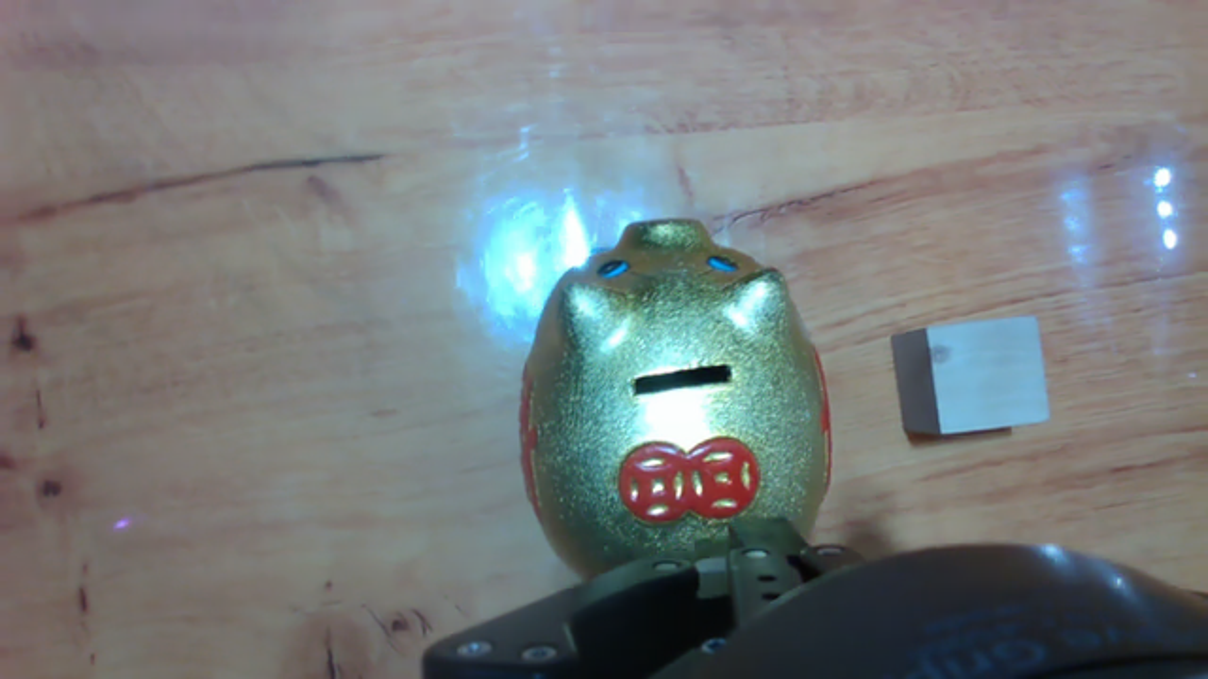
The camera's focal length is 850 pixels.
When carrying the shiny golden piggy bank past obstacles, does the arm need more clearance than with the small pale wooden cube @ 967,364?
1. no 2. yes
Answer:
2
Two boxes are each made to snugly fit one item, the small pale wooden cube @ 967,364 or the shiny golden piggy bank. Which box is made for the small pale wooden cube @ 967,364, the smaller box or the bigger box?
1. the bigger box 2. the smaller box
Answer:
2
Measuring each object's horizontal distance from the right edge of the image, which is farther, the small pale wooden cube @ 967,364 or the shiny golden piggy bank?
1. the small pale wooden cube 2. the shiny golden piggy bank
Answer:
2
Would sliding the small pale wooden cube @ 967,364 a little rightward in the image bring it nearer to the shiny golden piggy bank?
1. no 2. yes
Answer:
1
